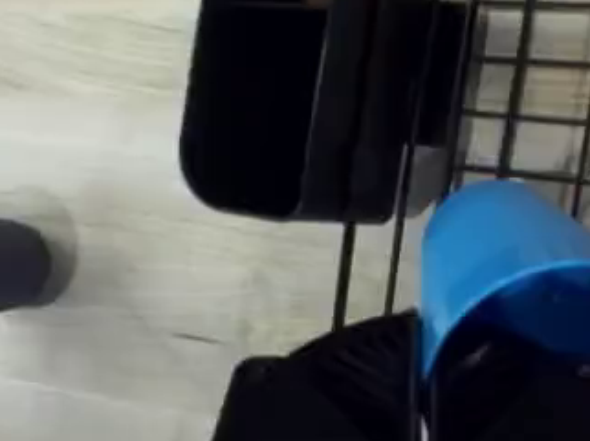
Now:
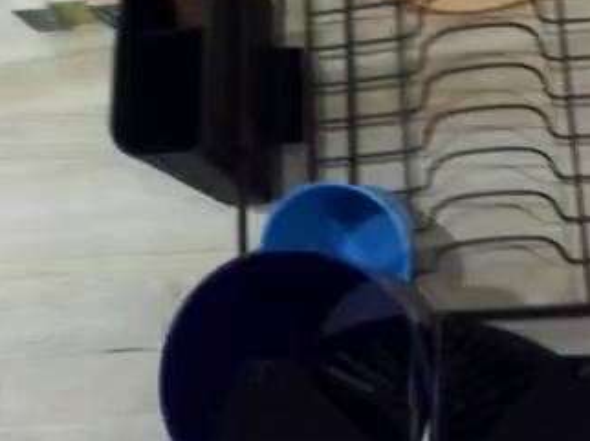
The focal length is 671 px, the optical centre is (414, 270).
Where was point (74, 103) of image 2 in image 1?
[167, 12]
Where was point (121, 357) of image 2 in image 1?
[191, 345]
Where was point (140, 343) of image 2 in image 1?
[213, 333]
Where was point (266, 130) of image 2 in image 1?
[395, 126]
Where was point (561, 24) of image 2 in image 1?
out of view
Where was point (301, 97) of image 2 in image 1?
[450, 81]
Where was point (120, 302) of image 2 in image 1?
[196, 282]
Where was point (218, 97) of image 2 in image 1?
[331, 127]
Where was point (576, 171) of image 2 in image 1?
out of view
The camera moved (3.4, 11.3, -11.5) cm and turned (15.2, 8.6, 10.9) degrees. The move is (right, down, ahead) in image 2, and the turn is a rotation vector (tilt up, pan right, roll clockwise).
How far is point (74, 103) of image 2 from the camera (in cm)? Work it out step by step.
Same point in image 1: (167, 12)
Lens distortion: small
Corrected for the turn = (167, 12) rotated by (-15.2, -8.6, -10.9) degrees = (34, 250)
Shift in y = 250 - 103 = 147 px
Pixels from centre = 250 - 270 = -20 px
Depth = (focal length * move down - pixels from centre * move ahead) / shift = (671 * 11.3 - (-20) * (-11.5)) / 147 = (7582.3 - 230) / 147 = 7352.3 / 147 = 50.0 cm
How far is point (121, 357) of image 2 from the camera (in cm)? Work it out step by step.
Same point in image 1: (191, 345)
Lens distortion: small
Corrected for the turn = (191, 345) rotated by (-15.2, -8.6, -10.9) degrees = (89, 606)
Shift in y = 606 - 357 = 249 px
Pixels from centre = 606 - 270 = 336 px
Depth = (focal length * move down - pixels from centre * move ahead) / shift = (671 * 11.3 - 336 * (-11.5)) / 249 = (7582.3 - (-3864)) / 249 = 11446.3 / 249 = 46.0 cm
